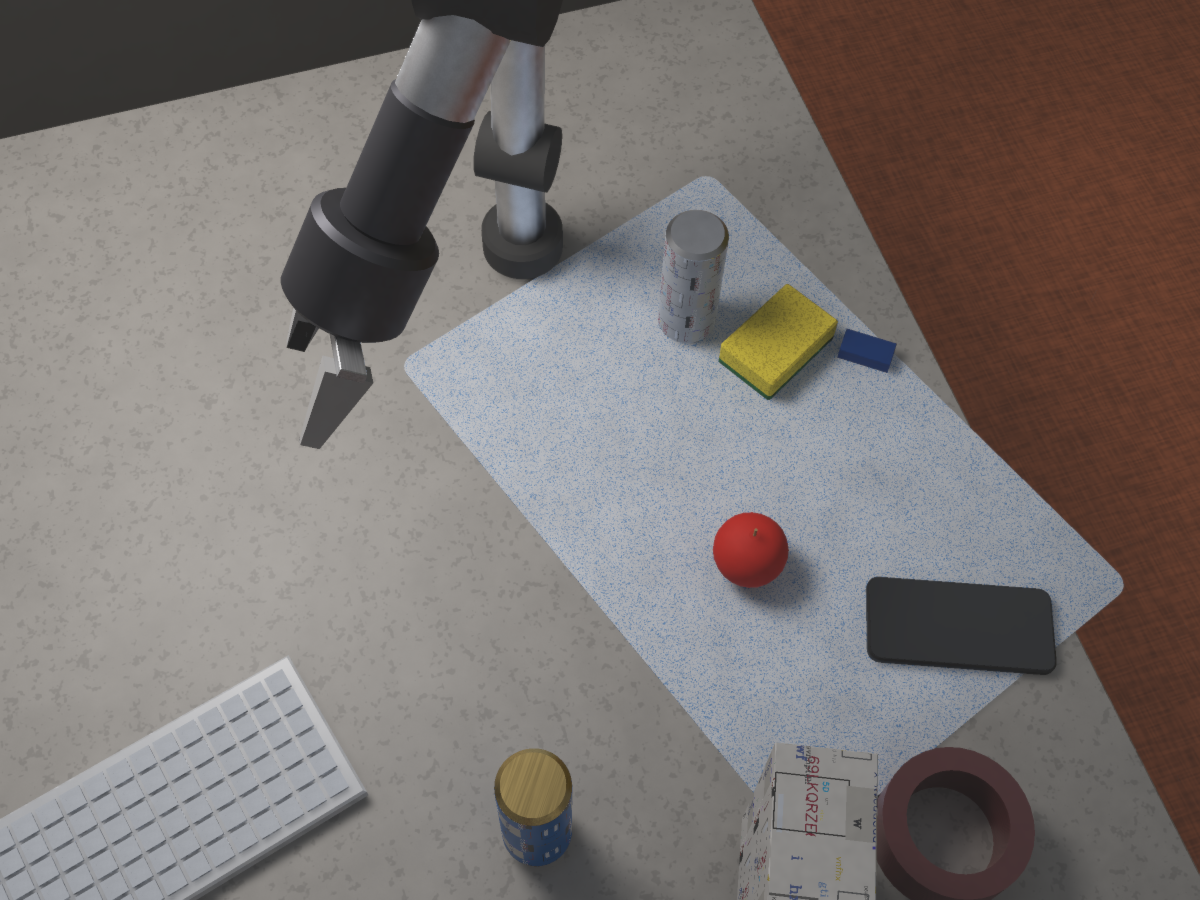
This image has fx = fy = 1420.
> In this picture, how far from the camera is the point at (530, 258)?
1.289 m
> The sponge at (777, 341) is how far from the camera?
1.256 m
> Is the block at (867, 350) less than 2.3 m away from where the picture was taken?
Yes
> what depth is the point at (589, 784) at
1.095 m
